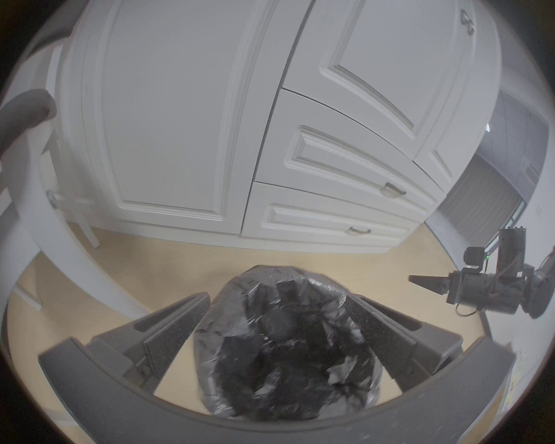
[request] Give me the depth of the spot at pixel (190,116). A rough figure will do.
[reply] 8 inches
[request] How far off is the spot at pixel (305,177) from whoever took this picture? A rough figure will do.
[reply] 13 inches
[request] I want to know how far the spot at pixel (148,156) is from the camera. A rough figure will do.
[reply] 9 inches
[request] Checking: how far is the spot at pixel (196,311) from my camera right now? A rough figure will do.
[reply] 3 inches
